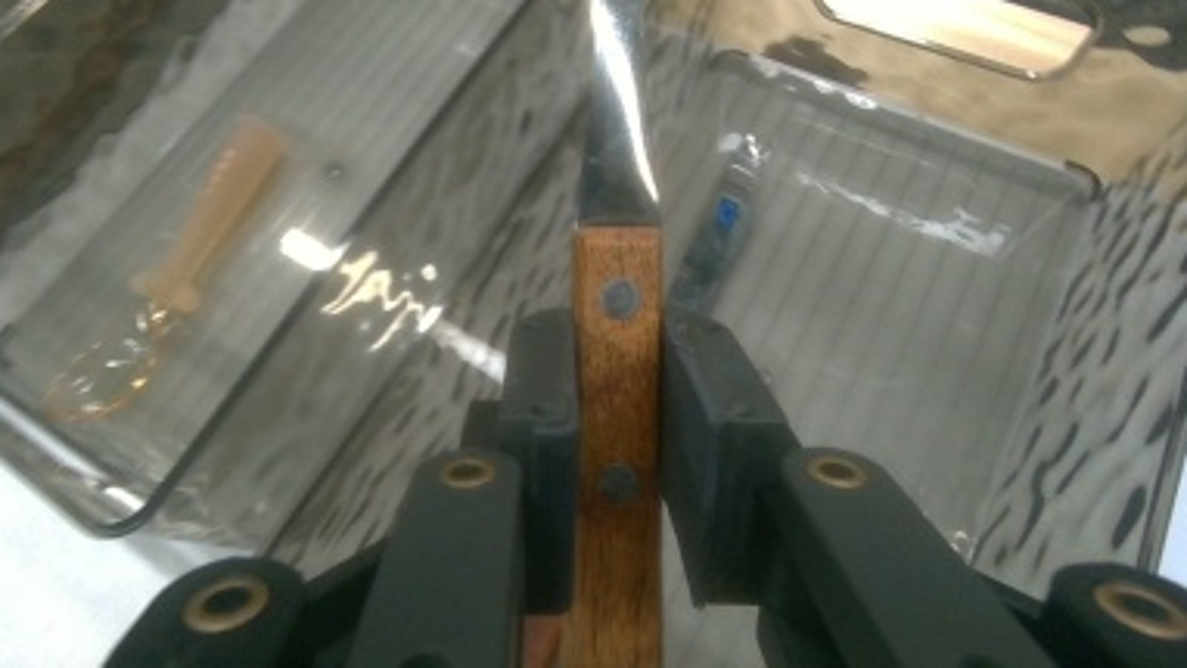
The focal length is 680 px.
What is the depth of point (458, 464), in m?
0.069
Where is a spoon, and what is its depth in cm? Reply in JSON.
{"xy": [110, 371], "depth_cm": 24.4}
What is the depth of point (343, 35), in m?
0.302
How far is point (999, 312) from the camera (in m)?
0.224
